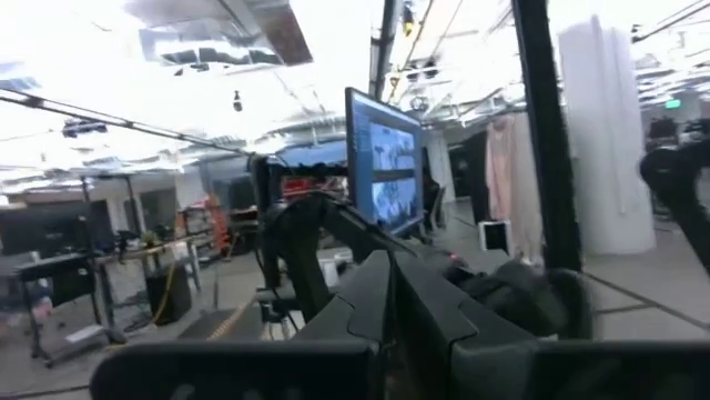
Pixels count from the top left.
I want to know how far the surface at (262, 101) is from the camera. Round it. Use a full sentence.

Seen from the camera, the surface at (262, 101) lies at a depth of 4.8 m.

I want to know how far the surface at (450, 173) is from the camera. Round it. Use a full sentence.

Seen from the camera, the surface at (450, 173) lies at a depth of 5.0 m.

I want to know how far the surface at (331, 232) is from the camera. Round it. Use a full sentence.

Seen from the camera, the surface at (331, 232) lies at a depth of 0.5 m.

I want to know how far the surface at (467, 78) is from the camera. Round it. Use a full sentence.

Seen from the camera, the surface at (467, 78) lies at a depth of 4.8 m.

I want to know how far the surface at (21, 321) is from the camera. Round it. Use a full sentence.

Seen from the camera, the surface at (21, 321) lies at a depth of 3.6 m.

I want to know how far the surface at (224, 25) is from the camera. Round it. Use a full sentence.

Seen from the camera, the surface at (224, 25) lies at a depth of 3.4 m.

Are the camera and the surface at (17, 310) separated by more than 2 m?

Yes

